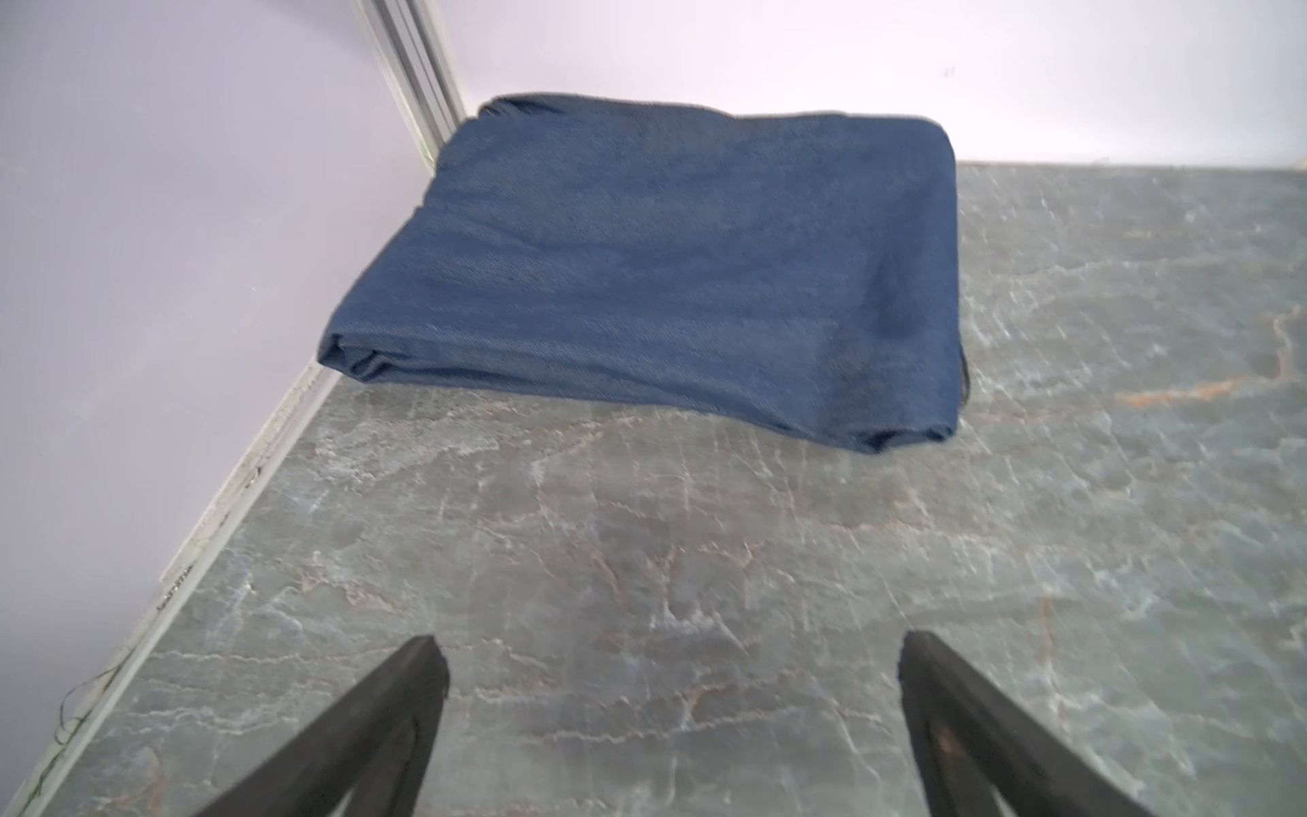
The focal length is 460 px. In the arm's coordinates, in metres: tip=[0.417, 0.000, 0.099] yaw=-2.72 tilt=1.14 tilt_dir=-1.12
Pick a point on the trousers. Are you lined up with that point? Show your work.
Trousers: at (672, 269)
Spot straight below the gripper: (674, 720)
Error right in the image ≈ 0.006 m
Error up in the image ≈ 0.197 m
Image right, in the arm's axes = (cos(yaw), sin(yaw)) = (cos(-2.72), sin(-2.72)) = (-0.912, -0.409)
Image up, in the arm's axes = (-sin(yaw), cos(yaw)) = (0.409, -0.912)
Move = error right × image right + error up × image up = 0.006 × (-0.912, -0.409) + 0.197 × (0.409, -0.912) = (0.075, -0.182) m
Goal = tip + move = (0.417, 0.000) + (0.075, -0.182) = (0.492, -0.182) m
Distance to move = √(0.075² + (-0.182)²) = 0.197 m
Lined up (within 0.02 m)? 0.197 ≥ 0.02, so no
